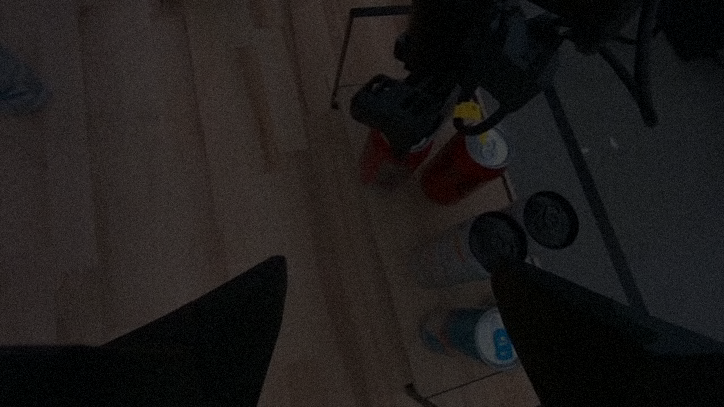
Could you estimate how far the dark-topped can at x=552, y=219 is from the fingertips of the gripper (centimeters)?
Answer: Around 27.6 cm.
